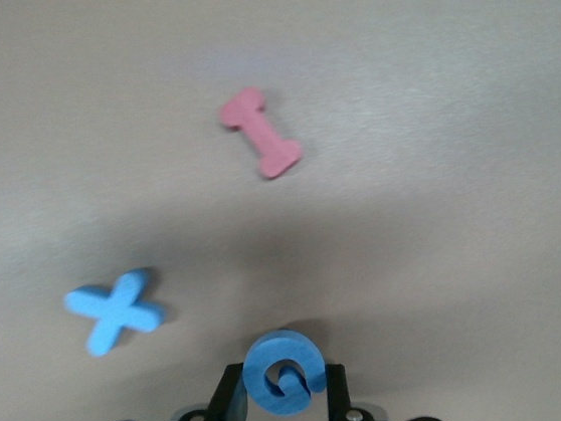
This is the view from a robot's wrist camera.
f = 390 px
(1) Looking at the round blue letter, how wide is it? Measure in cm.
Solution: 3.1 cm
